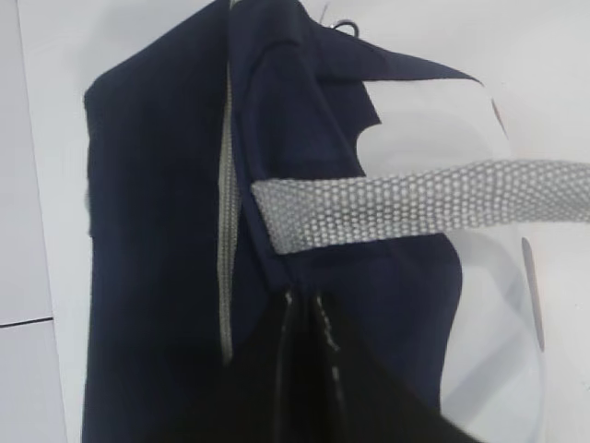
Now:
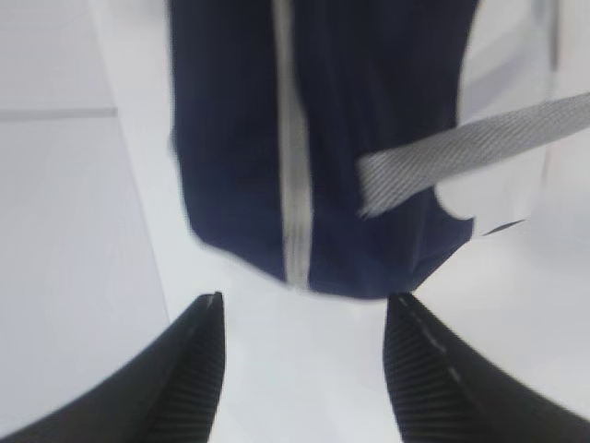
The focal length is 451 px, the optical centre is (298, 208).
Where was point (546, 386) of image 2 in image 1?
out of view
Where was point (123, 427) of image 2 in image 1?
on the gripper
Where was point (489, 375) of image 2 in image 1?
on the gripper
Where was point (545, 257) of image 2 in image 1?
out of view
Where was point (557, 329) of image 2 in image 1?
out of view
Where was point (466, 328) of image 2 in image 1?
out of view
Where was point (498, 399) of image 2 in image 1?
on the gripper
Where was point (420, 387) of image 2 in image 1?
on the gripper
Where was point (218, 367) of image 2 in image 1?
on the gripper
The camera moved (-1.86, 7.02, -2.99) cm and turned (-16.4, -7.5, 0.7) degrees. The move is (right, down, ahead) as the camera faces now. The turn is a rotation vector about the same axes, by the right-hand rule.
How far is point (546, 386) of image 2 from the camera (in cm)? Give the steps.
Match in image 1: out of view, so can't triangulate
Depth by eye ≈ 25.3 cm
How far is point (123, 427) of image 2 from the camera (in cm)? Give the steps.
Match in image 1: it moves with the camera, so can't triangulate
Depth by eye ≈ 6.4 cm
